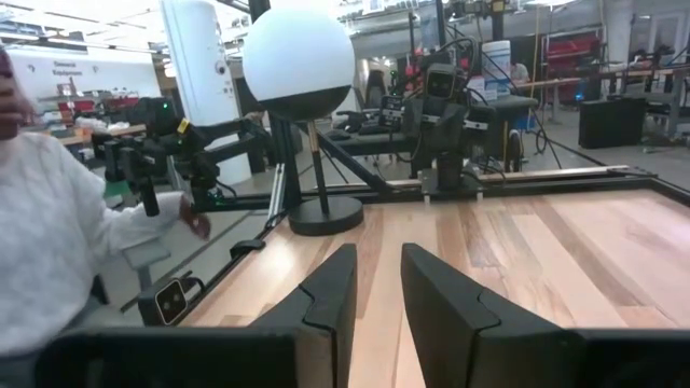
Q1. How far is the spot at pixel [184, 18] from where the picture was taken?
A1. Approximately 11.8 ft

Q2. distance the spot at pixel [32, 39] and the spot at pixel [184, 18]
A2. Approximately 6.4 ft

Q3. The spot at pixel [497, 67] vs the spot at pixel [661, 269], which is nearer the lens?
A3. The spot at pixel [661, 269]

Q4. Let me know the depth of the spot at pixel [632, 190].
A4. Approximately 2.2 ft

